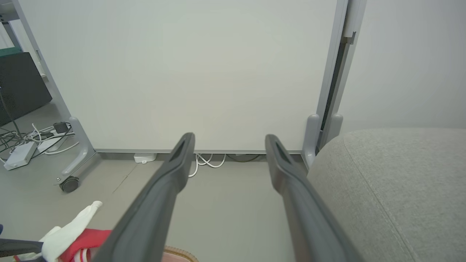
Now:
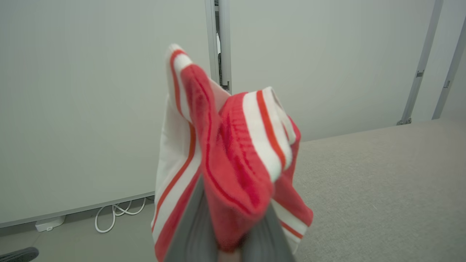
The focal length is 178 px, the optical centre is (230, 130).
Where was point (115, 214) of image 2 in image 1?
[198, 162]
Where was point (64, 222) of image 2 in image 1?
[155, 159]
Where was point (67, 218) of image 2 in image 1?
[158, 157]
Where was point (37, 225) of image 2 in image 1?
[135, 157]
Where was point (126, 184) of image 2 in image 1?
[212, 137]
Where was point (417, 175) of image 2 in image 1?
out of view
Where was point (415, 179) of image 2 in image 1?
out of view
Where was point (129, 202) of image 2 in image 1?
[211, 155]
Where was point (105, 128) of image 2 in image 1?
[203, 76]
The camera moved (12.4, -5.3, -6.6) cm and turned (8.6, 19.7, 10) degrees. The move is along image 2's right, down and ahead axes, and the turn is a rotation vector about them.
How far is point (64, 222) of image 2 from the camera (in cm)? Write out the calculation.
In image 1: (155, 159)
Lens distortion: too large to triangulate
Depth ≈ 70.7 cm
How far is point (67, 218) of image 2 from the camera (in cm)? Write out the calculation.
In image 1: (158, 157)
Lens distortion: too large to triangulate
Depth ≈ 72.3 cm
